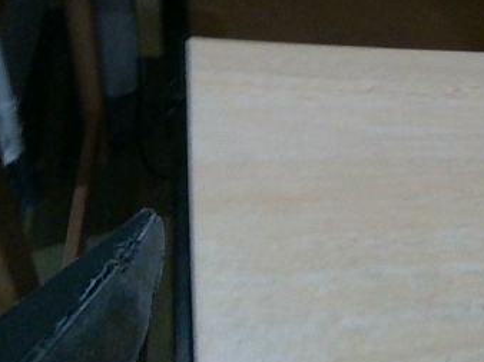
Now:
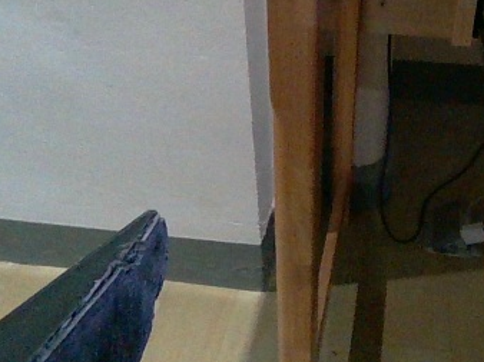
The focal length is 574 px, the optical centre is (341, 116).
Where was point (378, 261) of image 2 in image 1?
[143, 201]
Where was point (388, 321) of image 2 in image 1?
hidden
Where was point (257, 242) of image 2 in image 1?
out of view
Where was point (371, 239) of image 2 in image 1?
[134, 177]
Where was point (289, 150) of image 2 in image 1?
out of view
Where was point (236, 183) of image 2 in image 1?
out of view
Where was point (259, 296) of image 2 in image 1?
out of view
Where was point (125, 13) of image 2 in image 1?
out of view
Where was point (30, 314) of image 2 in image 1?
on the gripper
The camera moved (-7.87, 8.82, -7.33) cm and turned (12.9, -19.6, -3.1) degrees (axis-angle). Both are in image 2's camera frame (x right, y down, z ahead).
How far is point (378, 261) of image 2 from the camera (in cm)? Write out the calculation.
Match in image 1: (143, 201)
Lens distortion: small
Corrected for the turn = (143, 201) rotated by (-12.9, 19.6, 3.1) degrees = (334, 326)
Disparity in y = 326 - 261 = 65 px
Pixels from centre = 326 - 116 = 210 px
Depth = (focal length * move down - pixels from centre * move ahead) / disparity = (574 * 8.82 - 210 * (-7.33)) / 65 = (5062.68 - (-1539.3)) / 65 = 6601.98 / 65 = 101.6 cm
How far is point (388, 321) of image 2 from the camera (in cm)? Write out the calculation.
Match in image 1: hidden, so can't triangulate
Estimated depth: about 91.7 cm
